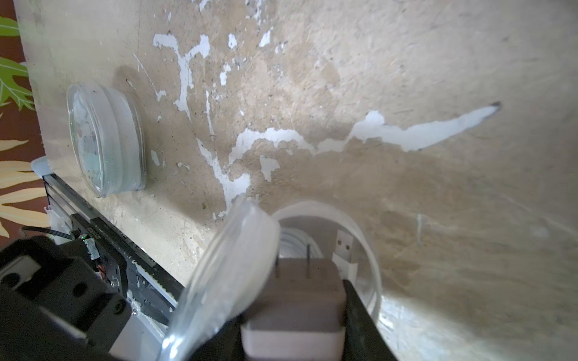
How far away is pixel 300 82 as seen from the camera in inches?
4.35

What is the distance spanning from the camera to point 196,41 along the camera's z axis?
145mm

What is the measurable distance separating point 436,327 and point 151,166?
25.6 centimetres

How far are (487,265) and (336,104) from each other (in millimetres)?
92

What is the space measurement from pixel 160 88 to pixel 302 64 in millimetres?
141

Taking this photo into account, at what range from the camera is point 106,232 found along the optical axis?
1.086 feet

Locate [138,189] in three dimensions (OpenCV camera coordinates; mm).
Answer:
(-163, 9, 222)

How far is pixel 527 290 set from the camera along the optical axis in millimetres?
78

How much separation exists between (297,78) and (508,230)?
0.111 metres

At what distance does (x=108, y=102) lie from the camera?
0.596 ft

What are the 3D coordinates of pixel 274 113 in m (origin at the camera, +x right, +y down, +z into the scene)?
(-0.008, -0.037, 0.123)

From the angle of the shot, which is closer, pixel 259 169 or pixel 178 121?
pixel 259 169

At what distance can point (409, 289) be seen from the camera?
10.1 centimetres

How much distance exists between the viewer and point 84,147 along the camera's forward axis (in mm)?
202

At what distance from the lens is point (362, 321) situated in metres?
0.066

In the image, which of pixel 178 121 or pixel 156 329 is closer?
pixel 178 121

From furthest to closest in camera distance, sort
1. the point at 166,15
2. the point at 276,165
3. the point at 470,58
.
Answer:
the point at 166,15 → the point at 276,165 → the point at 470,58
